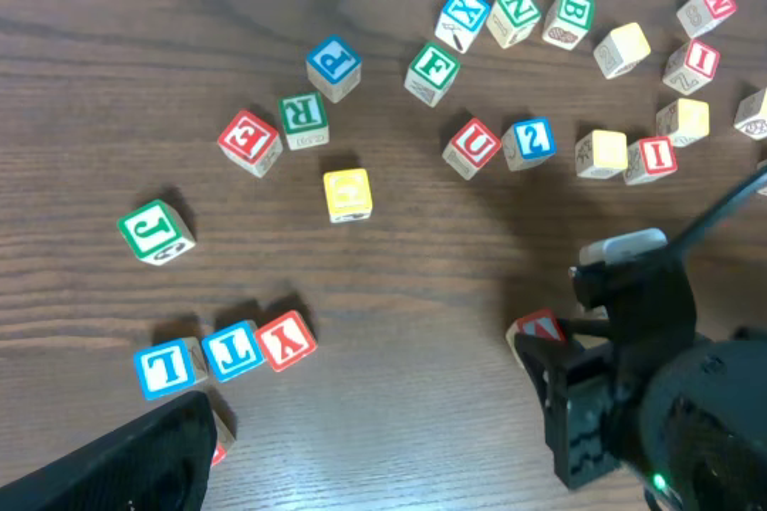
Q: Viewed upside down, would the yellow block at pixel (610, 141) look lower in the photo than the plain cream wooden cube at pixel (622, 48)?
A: no
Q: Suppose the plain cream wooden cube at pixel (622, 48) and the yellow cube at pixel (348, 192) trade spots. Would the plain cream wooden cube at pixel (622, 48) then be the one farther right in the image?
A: no
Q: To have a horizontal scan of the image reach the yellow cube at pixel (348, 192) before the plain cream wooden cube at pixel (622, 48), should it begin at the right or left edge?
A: left
